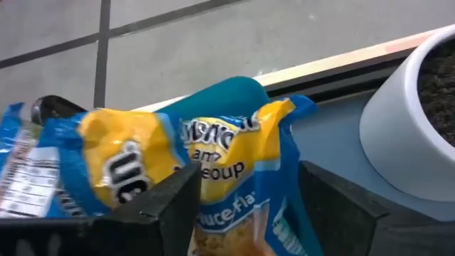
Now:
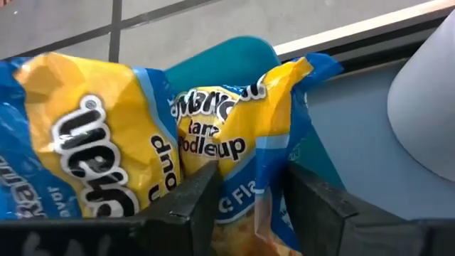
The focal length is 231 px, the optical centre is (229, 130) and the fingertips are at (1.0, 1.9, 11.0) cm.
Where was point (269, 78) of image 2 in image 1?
[261, 114]
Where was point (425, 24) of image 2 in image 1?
[382, 64]
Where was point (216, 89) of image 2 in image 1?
[215, 121]
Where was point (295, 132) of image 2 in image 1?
[284, 157]
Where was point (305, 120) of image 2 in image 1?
[292, 146]
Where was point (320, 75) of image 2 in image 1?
[301, 112]
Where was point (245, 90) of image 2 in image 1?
[242, 123]
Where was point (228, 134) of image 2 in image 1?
[231, 159]
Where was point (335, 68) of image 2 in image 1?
[313, 107]
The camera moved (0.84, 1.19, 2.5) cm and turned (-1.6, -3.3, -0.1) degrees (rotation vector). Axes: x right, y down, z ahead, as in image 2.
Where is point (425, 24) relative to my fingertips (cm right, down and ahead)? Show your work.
In image 1: (382, 64)
Lens distortion: small
With the camera's turn undone = (382, 64) rotated by (1.6, 3.3, 0.1) degrees = (404, 54)
Shift in y = 54 − 24 = 30 px
Pixels from centre = 54 − 130 = -76 px
Depth = (focal length × move down − pixels from centre × move ahead) ÷ shift = (231 × 1.19 − (-76) × 2.5) ÷ 30 = (274.89 − (-190)) ÷ 30 = 464.89 ÷ 30 = 15.5 cm
Right of the camera ≈ 13.3 cm
Down from the camera ≈ -7.2 cm
Offset = (right, down, depth) − fingertips = (13.3, -7.2, 15.5) − (1.0, 1.9, 11.0) = (12.3, -9.1, 4.5) cm
If I closed now, would that point be between the fingertips? no
